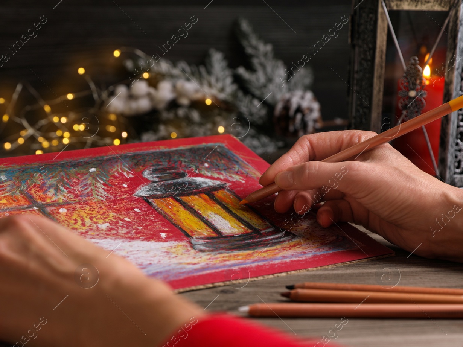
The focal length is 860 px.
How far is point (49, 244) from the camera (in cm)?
46.7
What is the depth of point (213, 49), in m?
0.915
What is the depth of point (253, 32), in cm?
91.3
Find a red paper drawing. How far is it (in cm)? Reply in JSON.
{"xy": [138, 207], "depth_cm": 56.3}
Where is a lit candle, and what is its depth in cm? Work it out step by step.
Pixel: (416, 136)
Edge pixels: (416, 166), (430, 60)
Size in pixels = √((430 - 416)² + (166 - 60)²) = 107 px
Physical size ≈ 8.5 cm
Depth = focal length · physical size / size in pixels = 860 · 8.5 / 107 = 68.3 cm
